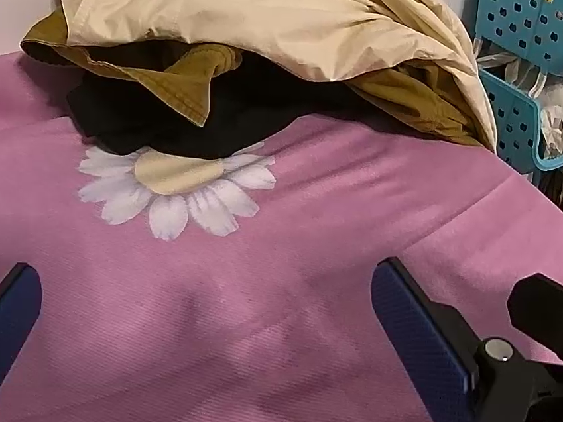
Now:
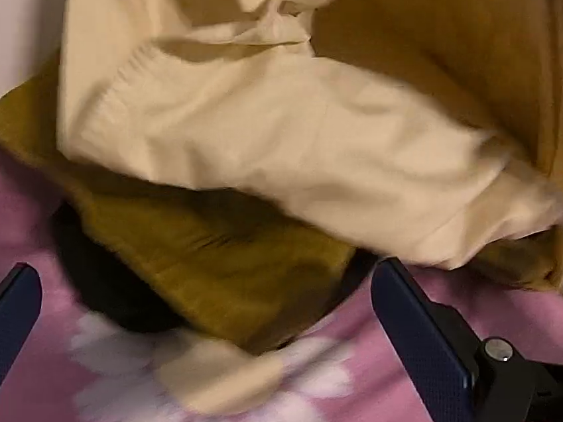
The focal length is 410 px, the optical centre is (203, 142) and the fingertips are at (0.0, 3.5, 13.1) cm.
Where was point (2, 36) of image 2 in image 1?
out of view
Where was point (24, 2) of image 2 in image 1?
out of view
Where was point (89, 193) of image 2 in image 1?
[90, 58]
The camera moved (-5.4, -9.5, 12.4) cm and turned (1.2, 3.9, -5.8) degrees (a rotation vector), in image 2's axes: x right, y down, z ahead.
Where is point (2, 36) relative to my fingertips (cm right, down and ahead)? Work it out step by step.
In image 1: out of view, so can't triangulate
Estimated depth ≈ 22.1 cm
Right of the camera ≈ -12.2 cm
Down from the camera ≈ -6.4 cm
Offset = (right, down, depth) - fingertips = (-12.2, -6.4, 22.1) - (0.0, 3.5, 13.1) = (-12.2, -9.9, 9.0) cm
Would the fingertips close on that exact spot? no
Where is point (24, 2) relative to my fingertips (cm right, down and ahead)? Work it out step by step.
In image 1: out of view, so can't triangulate
Estimated depth ≈ 21.5 cm
Right of the camera ≈ -10.6 cm
Down from the camera ≈ -8.2 cm
Offset = (right, down, depth) - fingertips = (-10.6, -8.2, 21.5) - (0.0, 3.5, 13.1) = (-10.6, -11.7, 8.4) cm
Would the fingertips close on that exact spot? no
